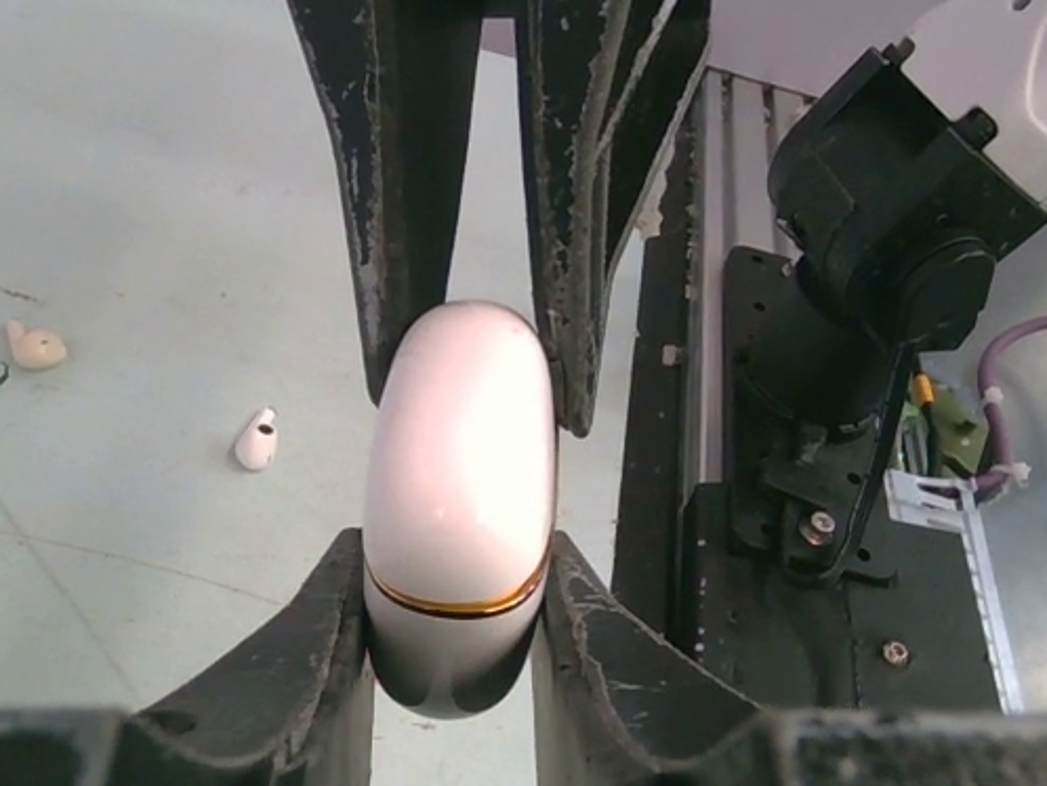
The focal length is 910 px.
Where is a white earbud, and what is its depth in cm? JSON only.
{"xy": [257, 440], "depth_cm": 34.7}
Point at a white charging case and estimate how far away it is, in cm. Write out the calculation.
Position in the image: (459, 440)
Edge pixels: (446, 718), (472, 301)
Span in the image = √((472 - 446)² + (718 - 301)²) = 418 px
Actual span ≈ 5.4 cm
Depth = focal length × actual span / span in the image = 910 × 5.4 / 418 = 11.8 cm
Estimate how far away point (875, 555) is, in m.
0.366
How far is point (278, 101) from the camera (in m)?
0.511
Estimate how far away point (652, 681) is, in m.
0.085
